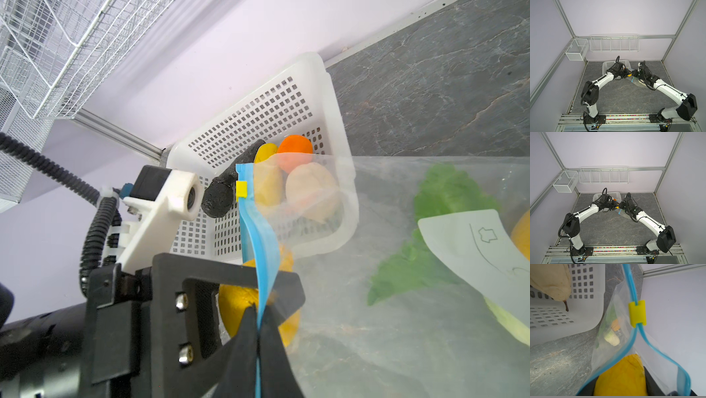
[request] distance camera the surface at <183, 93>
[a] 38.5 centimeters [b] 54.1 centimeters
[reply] b
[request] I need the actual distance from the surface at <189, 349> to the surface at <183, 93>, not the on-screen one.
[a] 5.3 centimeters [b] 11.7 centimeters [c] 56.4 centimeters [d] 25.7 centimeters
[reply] c
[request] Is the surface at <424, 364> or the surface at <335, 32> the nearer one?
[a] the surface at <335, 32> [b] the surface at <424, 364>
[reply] b
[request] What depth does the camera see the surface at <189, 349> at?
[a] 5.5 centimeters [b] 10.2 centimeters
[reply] b
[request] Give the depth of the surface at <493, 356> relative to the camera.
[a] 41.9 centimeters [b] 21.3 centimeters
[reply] b
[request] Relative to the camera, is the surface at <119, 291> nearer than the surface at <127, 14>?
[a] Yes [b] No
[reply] a
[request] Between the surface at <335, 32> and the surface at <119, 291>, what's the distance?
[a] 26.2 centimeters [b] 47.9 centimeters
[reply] b
